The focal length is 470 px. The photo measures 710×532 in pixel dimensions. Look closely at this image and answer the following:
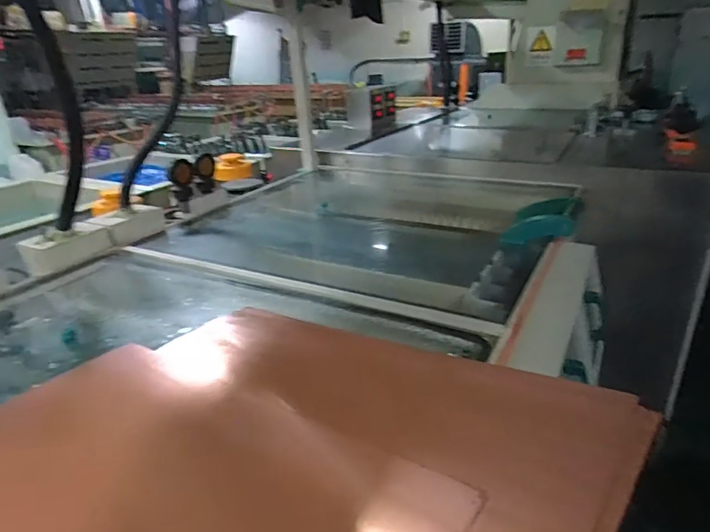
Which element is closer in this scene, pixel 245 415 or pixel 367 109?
pixel 245 415

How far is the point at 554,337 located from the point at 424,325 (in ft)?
1.11

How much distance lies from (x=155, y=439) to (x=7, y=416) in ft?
0.75

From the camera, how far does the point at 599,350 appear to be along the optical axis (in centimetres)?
132.5

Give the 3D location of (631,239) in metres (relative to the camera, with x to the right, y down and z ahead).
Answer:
(0.964, -0.093, 1.599)

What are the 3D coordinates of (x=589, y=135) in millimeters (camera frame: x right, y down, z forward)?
(950, -530, 1864)

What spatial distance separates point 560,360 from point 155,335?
2.497ft

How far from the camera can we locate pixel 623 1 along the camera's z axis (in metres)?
2.19

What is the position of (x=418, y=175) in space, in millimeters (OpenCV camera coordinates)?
(234, -331, 1710)

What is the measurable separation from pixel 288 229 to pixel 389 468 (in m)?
1.10

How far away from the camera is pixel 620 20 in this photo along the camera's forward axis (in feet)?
7.38

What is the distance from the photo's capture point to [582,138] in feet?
6.24

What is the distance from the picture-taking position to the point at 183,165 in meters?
1.36

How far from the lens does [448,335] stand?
73.5 cm

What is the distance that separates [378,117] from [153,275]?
163.4 centimetres

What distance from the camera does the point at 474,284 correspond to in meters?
0.95

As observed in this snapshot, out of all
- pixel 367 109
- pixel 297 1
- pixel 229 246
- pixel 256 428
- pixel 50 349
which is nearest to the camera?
pixel 256 428

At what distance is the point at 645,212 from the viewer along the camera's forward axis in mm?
1532

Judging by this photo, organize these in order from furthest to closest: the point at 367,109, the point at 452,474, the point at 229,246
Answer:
the point at 367,109, the point at 229,246, the point at 452,474

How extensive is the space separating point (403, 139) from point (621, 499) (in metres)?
2.13

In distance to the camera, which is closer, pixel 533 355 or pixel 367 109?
pixel 533 355

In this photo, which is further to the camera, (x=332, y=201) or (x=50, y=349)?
(x=332, y=201)

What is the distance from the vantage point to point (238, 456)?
476 mm
